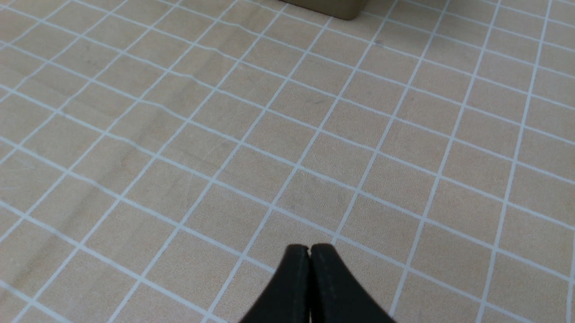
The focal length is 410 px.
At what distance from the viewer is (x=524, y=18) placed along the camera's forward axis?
407 millimetres

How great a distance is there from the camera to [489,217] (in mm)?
279

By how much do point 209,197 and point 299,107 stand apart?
107 millimetres

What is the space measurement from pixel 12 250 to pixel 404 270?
9.69 inches

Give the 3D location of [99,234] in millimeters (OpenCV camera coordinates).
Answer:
(-127, 43, 264)

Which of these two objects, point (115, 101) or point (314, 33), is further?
point (314, 33)

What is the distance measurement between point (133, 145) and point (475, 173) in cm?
25.3

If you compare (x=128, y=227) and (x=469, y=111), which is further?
(x=469, y=111)

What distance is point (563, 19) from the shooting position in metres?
0.41

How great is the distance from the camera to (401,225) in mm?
274

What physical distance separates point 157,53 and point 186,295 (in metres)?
0.22

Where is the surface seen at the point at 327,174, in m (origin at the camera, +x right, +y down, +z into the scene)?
(0.022, 0.004, 0.296)

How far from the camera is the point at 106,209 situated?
0.27 metres

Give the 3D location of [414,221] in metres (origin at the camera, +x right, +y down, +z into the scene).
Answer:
(0.080, 0.036, 0.276)

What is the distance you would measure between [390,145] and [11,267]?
10.49 inches

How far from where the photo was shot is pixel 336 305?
0.08 m

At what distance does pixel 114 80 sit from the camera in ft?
1.12

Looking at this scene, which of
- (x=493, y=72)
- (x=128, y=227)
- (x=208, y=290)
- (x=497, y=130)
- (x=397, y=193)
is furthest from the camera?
(x=493, y=72)

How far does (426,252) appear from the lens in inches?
10.38

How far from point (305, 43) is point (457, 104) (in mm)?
145

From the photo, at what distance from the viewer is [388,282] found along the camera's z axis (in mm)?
252

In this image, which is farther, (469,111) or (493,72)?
(493,72)

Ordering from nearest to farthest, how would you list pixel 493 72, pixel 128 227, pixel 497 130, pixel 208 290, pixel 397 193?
pixel 208 290, pixel 128 227, pixel 397 193, pixel 497 130, pixel 493 72
